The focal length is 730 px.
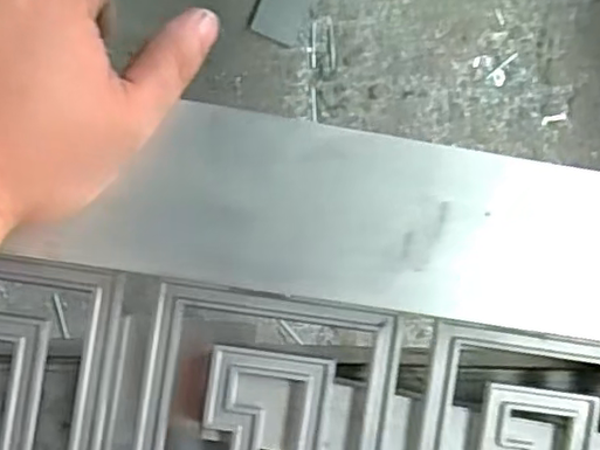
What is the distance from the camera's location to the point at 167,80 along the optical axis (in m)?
0.27

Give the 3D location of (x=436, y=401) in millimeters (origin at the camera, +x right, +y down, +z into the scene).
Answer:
(63, 81, 332)

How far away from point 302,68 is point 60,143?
0.60m

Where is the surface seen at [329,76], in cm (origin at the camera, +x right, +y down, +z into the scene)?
(3.2, -16.4, 81.9)

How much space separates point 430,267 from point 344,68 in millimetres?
555

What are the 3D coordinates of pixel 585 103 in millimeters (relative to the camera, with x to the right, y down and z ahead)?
(324, -138, 852)

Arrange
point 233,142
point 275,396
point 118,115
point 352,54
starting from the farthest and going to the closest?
point 352,54
point 275,396
point 233,142
point 118,115

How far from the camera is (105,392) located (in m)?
0.31

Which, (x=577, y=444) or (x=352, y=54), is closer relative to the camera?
(x=577, y=444)

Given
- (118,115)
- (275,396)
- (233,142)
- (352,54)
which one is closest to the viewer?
(118,115)

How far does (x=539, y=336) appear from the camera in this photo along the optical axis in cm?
33.8

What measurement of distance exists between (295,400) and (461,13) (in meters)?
0.63

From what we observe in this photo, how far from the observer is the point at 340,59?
0.82 metres

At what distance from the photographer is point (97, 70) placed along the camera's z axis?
0.815 feet

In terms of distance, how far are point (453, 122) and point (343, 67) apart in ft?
0.45

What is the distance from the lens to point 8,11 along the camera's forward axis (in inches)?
9.32

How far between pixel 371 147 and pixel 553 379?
17.5cm

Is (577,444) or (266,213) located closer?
(266,213)

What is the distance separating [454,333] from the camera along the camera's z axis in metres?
0.33

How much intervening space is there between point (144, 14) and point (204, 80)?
9.7 cm

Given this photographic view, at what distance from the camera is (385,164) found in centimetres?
29.3

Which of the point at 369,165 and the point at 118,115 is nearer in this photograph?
the point at 118,115

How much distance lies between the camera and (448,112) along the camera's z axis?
2.723 feet
